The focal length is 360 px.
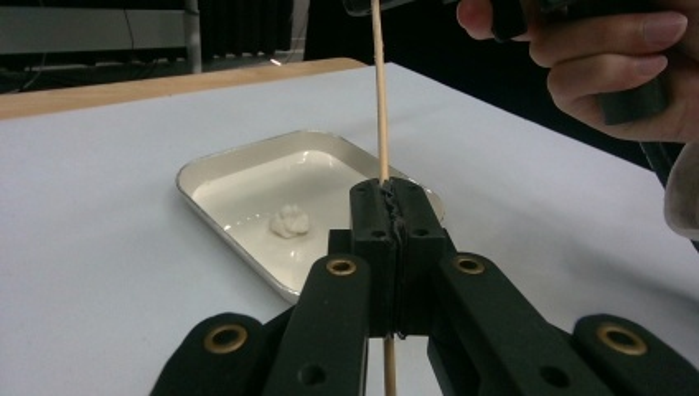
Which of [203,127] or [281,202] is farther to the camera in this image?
[203,127]

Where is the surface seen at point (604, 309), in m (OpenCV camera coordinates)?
(0.172, 0.075, 0.240)

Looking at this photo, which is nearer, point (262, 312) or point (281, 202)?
point (262, 312)

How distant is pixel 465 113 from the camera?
50.1 centimetres

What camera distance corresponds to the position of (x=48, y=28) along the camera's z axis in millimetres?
1309

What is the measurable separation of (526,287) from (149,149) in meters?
0.304

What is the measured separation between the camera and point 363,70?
572 millimetres

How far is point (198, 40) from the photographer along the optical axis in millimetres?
1623

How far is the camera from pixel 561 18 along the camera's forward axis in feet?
0.530

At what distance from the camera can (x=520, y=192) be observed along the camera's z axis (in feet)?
1.141

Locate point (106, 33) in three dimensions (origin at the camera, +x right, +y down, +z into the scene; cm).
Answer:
(-99.4, -67.2, 144.9)

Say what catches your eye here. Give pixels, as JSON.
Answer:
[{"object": "thin wooden skewer", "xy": [379, 91]}]

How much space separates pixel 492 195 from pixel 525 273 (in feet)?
0.317

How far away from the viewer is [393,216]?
8.6 cm

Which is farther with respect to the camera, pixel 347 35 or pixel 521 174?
pixel 347 35

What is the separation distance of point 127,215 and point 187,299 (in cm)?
8.1

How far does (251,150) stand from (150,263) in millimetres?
118

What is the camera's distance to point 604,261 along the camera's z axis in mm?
284
